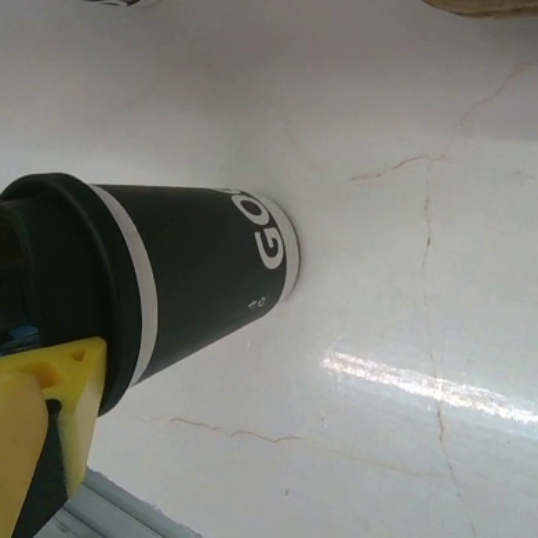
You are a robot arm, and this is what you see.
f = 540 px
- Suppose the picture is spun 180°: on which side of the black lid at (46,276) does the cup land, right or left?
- left
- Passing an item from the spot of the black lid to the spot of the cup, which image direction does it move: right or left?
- right
